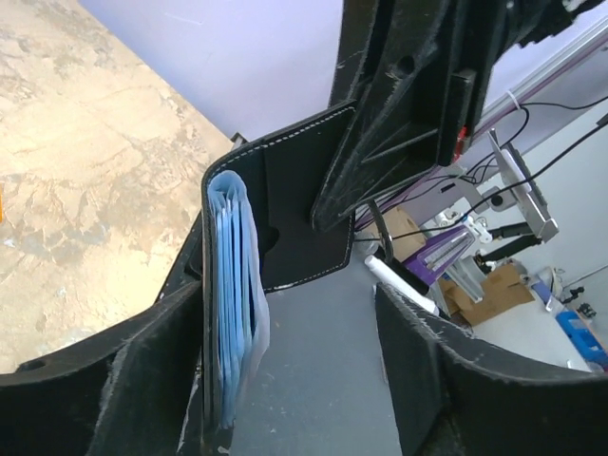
[request] Give me the range from the camera to point (402, 412). Roughly is fine.
[reply] 109 mm
[request] Give me the range from the camera to point (169, 128). Roughly is fine.
[reply] 561 mm
[request] Give me the range from the camera to point (216, 136). Roughly is fine.
[reply] 662 mm
